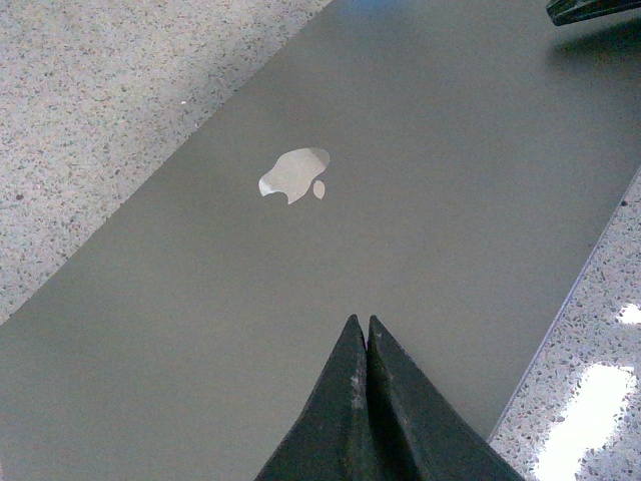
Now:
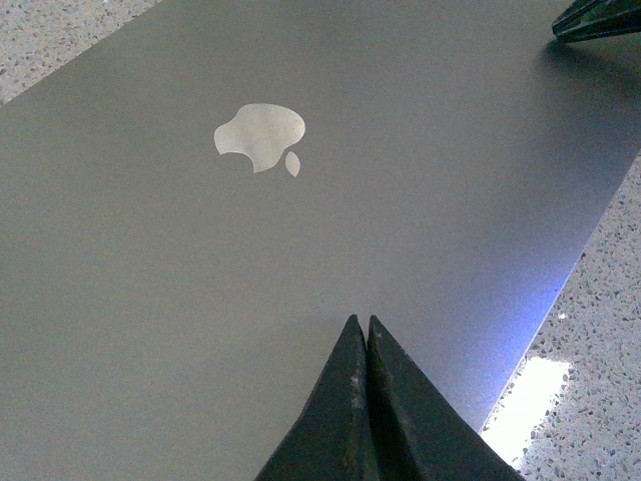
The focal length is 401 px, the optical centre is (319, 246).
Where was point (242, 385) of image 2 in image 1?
hidden
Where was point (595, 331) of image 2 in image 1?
[616, 347]
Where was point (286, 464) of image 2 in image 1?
on the gripper
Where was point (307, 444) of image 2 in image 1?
on the gripper
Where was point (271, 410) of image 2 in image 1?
hidden
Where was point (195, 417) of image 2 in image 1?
hidden
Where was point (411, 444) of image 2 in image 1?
on the gripper
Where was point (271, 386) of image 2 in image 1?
hidden
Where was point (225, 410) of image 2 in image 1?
hidden
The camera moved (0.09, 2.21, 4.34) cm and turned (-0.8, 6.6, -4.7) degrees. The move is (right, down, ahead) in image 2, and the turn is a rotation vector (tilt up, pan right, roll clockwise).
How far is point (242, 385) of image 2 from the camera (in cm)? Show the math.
In image 1: hidden, so can't triangulate
Depth ≈ 11.6 cm
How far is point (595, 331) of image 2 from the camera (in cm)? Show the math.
In image 1: (616, 347)
Lens distortion: small
Without the rotation = (616, 347) rotated by (0.8, -6.6, 4.7) degrees = (541, 354)
Disparity in x = 541 − 595 = -54 px
Pixels from centre = 541 − 319 = 222 px
Depth = (focal length × move right − pixels from centre × move ahead) / disparity = (401 × 0.09 − 222 × 4.34) / (-54) = (36.09 − 963.48) / (-54) = -927.39 / (-54) = 17.2 cm
